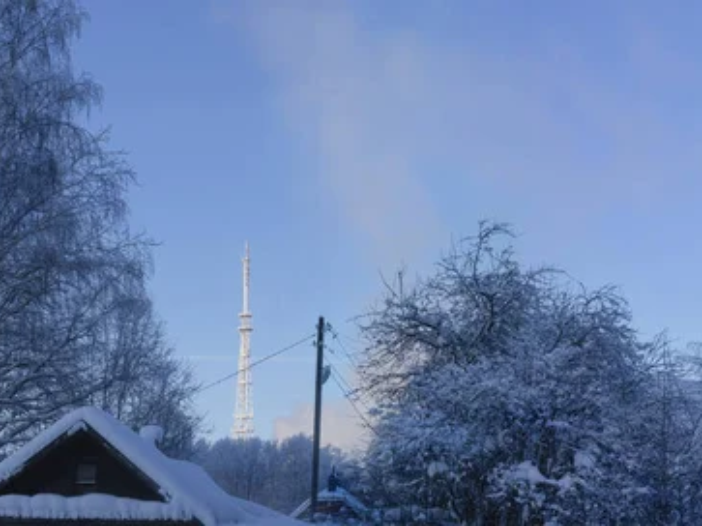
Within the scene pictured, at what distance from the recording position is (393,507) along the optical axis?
2401 centimetres

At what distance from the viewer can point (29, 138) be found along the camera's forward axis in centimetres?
2051

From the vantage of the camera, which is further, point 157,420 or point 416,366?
point 157,420

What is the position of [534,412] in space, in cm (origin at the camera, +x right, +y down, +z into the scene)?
(369, 301, 2063)

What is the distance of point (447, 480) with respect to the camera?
70.5 ft

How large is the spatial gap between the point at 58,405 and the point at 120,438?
511 cm

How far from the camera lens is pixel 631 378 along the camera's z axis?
74.0 feet

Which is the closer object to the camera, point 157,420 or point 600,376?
point 600,376

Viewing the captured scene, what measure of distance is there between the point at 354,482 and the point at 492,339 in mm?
5116

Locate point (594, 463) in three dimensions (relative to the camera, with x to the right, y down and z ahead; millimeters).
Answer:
(4659, 3827, 19638)

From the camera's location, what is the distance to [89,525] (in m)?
14.4

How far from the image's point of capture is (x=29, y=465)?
14.3 m

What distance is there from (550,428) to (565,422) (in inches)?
14.8

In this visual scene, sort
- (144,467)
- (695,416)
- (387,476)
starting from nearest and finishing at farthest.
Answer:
(144,467) → (695,416) → (387,476)

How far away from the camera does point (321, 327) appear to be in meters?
27.3

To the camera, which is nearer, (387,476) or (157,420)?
(387,476)

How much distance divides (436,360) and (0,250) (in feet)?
35.5

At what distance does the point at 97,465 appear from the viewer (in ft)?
47.8

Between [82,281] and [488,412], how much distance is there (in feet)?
28.0

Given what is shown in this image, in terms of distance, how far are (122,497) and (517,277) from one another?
13.4m

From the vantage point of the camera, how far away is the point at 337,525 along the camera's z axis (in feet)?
88.1

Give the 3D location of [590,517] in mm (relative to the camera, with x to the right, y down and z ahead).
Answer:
(4513, 4785, 19329)

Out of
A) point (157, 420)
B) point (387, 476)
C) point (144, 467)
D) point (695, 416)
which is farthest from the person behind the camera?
point (157, 420)
